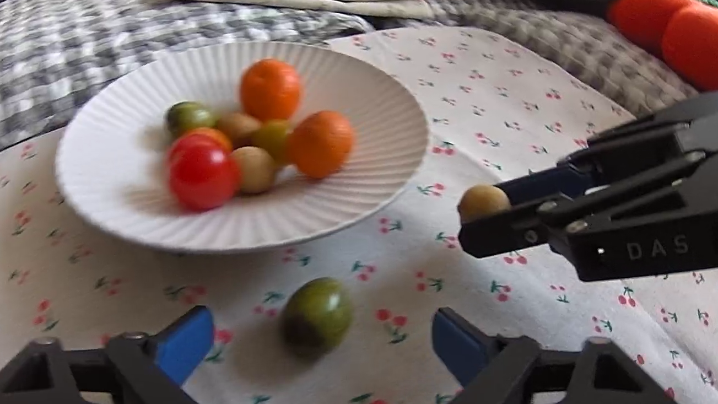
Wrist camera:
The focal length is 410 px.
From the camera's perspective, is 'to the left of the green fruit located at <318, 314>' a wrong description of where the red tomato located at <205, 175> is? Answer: no
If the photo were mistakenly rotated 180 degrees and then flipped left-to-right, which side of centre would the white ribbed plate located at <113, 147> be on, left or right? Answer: left
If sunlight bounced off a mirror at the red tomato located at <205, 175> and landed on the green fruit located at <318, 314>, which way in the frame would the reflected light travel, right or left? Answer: right
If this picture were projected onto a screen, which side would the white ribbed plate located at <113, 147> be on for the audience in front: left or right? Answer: left
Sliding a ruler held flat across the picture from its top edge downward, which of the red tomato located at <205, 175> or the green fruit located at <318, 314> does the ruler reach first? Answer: the red tomato
